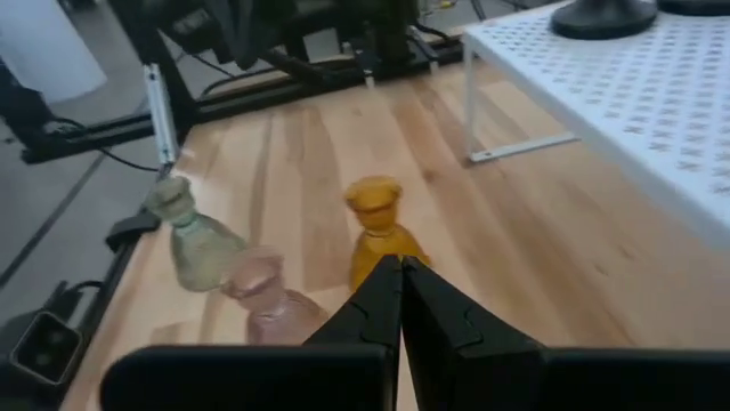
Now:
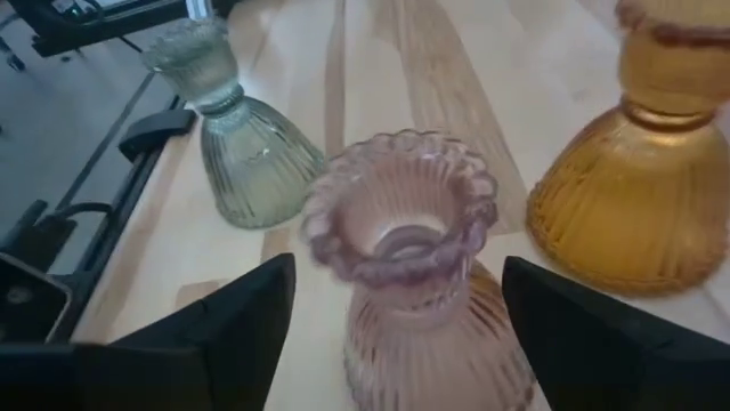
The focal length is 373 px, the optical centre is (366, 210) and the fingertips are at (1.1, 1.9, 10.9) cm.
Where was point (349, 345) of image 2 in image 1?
[244, 336]
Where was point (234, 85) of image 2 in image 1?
[192, 211]
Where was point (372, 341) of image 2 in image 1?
[253, 331]
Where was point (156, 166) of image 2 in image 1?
[134, 253]
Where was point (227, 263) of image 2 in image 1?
[184, 312]
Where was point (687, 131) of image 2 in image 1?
[390, 237]
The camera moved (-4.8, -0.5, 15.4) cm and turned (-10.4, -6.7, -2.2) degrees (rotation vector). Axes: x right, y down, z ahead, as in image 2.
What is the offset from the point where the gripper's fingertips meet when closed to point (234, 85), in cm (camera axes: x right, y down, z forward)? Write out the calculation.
Match in image 1: (192, 211)
Lens distortion: small
Corrected for the turn = (192, 211) rotated by (10.4, 6.7, 2.2) degrees = (242, 138)
Shift in y = 138 - 85 = 53 px
Pixels from centre = 138 - 210 = -72 px
Depth = (focal length · move down - pixels from centre · move ahead) / shift = (373 · (-0.5) - (-72) · 15.4) / 53 = (-186.5 - (-1108.8)) / 53 = 922.3 / 53 = 17.4 cm
Right of the camera = (x - centre x) · depth / focal length = (234 - 366) · 17.4 / 373 = -6.2 cm
Down from the camera = (y - centre y) · depth / focal length = (85 - 210) · 17.4 / 373 = -5.8 cm
Offset = (right, down, depth) - fingertips = (-6.2, -5.8, 17.4) - (1.1, 1.9, 10.9) = (-7.3, -7.7, 6.5) cm
If I closed now, would that point be between the fingertips? no
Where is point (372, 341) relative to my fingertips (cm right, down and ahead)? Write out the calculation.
Match in image 1: (253, 331)
Lens distortion: small
Corrected for the turn = (253, 331) rotated by (10.4, 6.7, 2.2) degrees = (300, 254)
Shift in y = 254 - 341 = -87 px
Pixels from centre = 254 - 210 = 44 px
Depth = (focal length · move down - pixels from centre · move ahead) / shift = (373 · (-0.5) - 44 · 15.4) / (-87) = (-186.5 - 677.6) / (-87) = -864.1 / (-87) = 9.9 cm
Right of the camera = (x - centre x) · depth / focal length = (372 - 366) · 9.9 / 373 = 0.2 cm
Down from the camera = (y - centre y) · depth / focal length = (341 - 210) · 9.9 / 373 = 3.5 cm
Offset = (right, down, depth) - fingertips = (0.2, 3.5, 9.9) - (1.1, 1.9, 10.9) = (-0.9, 1.6, -1.0) cm
If I closed now, would that point be between the fingertips? maybe
